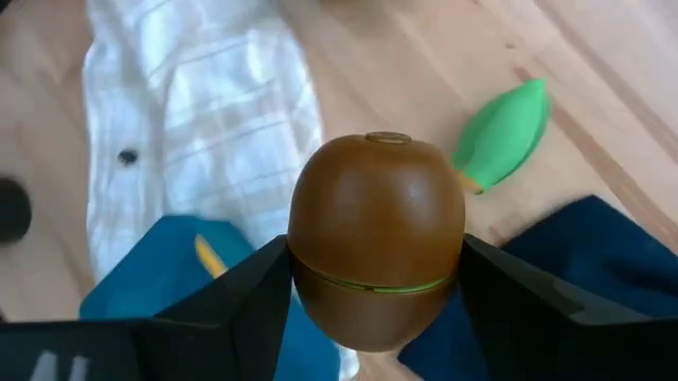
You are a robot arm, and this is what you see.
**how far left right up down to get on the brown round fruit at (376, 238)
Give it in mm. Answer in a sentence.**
The gripper is lined up with the brown round fruit at (376, 238) once it moves 3 millimeters to the left and 15 millimeters up.

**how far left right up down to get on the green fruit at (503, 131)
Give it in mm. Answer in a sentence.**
The gripper is lined up with the green fruit at (503, 131) once it moves 97 millimeters to the right and 12 millimeters up.

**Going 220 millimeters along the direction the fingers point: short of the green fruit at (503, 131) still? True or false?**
False

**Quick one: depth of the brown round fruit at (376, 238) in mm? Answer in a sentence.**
The photo places the brown round fruit at (376, 238) at a depth of 84 millimeters.

